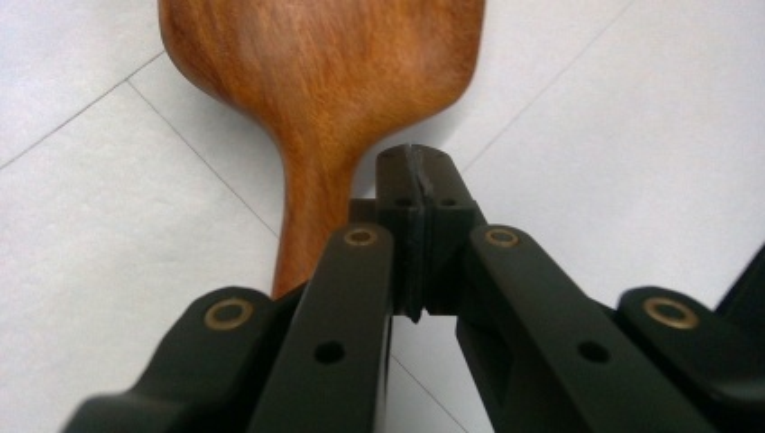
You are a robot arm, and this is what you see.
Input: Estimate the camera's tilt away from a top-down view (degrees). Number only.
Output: 12
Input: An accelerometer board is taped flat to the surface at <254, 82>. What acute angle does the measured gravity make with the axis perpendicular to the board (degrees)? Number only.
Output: 23
